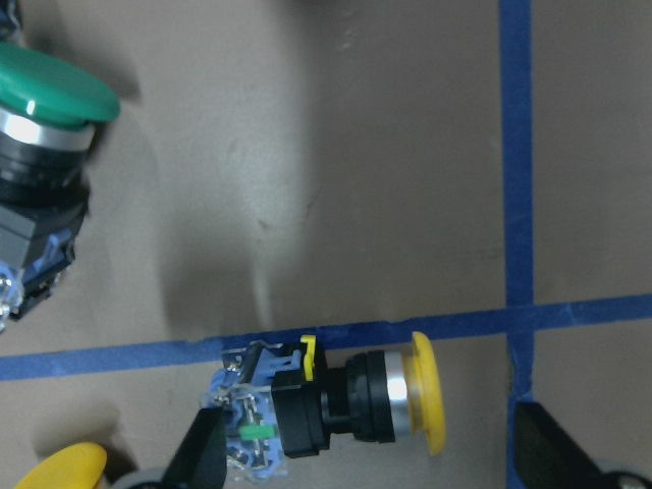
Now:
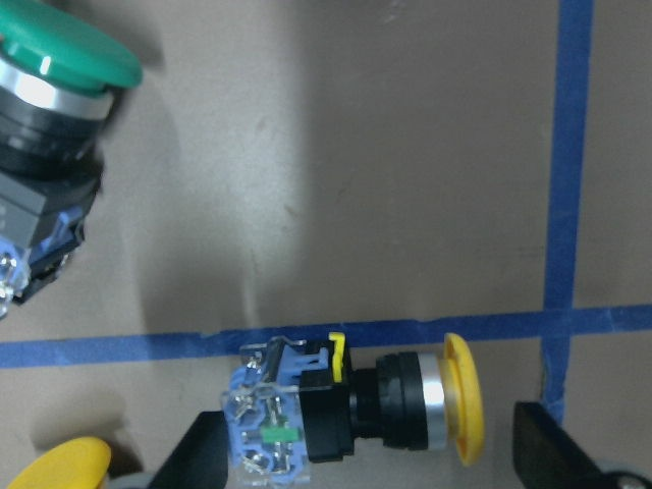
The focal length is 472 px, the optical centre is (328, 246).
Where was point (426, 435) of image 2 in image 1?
[392, 428]
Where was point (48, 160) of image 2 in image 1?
[36, 189]
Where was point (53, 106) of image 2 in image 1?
[38, 141]
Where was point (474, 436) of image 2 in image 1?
[435, 427]
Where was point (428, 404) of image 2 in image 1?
[392, 399]
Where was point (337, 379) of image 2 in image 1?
[309, 378]
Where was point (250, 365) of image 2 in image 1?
[230, 368]
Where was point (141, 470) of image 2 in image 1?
[136, 470]
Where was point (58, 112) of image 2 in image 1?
[43, 146]
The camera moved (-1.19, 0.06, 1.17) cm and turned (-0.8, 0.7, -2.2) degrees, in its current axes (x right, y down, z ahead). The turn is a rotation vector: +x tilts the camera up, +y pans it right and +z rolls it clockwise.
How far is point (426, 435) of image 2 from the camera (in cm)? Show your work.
Same point in image 1: (392, 428)
Lens distortion: small
Corrected for the turn = (392, 428) rotated by (0.8, -0.7, 2.2) degrees = (379, 422)
Shift in x = 379 - 426 = -47 px
Pixels from centre = 379 - 328 = 51 px
Depth = (focal length * move right - pixels from centre * move ahead) / shift = (472 * (-1.19) - 51 * 1.17) / (-47) = (-561.68 - 59.67) / (-47) = -621.35 / (-47) = 13.2 cm
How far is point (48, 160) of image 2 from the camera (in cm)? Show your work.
Same point in image 1: (36, 189)
Lens distortion: small
Corrected for the turn = (36, 189) rotated by (0.8, -0.7, 2.2) degrees = (30, 170)
Shift in x = 30 - 48 = -18 px
Pixels from centre = 30 - 328 = -298 px
Depth = (focal length * move right - pixels from centre * move ahead) / shift = (472 * (-1.19) - (-298) * 1.17) / (-18) = (-561.68 - (-348.66)) / (-18) = -213.02 / (-18) = 11.8 cm
